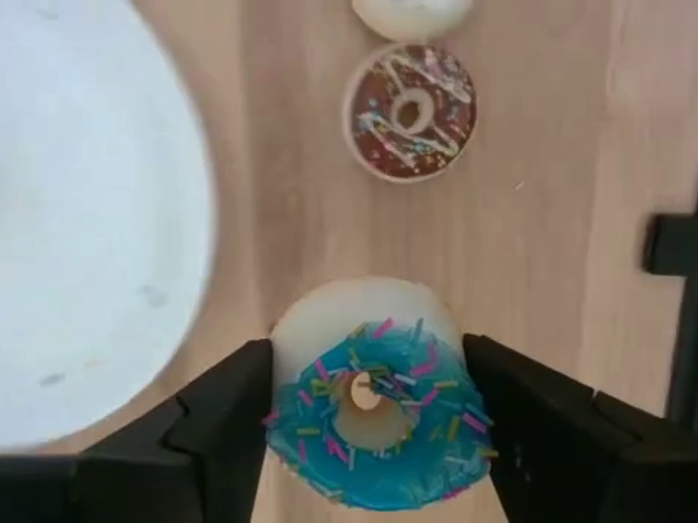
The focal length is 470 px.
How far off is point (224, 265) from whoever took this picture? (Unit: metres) About 0.192 metres
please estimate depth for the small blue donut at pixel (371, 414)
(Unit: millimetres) About 96 millimetres
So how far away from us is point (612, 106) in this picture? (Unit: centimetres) About 19.2 centimetres
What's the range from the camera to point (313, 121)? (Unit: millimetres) About 182 millimetres
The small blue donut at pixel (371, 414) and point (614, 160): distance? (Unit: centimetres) About 16.2 centimetres
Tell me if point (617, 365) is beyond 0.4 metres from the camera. No
